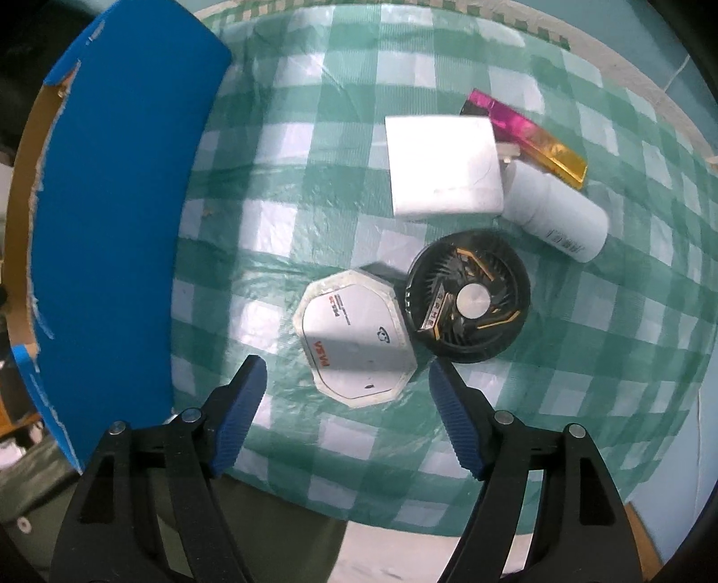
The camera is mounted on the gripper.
**Find the depth of the surface at x=358, y=353.**
approximately 13 centimetres

**Estimate the camera's range to the surface at x=390, y=432.**
approximately 15 centimetres

**What is the depth value of the surface at x=201, y=209?**
approximately 16 centimetres

**Is it the case that the surface at x=342, y=245 is closer to the camera than the surface at x=299, y=502? Reply YES or NO.**
YES

**Give me the range from the camera to the surface at x=219, y=272.**
approximately 16 centimetres

**quick q: the surface at x=501, y=397 under 32 centimetres from the cam? Reply YES or NO.**
YES

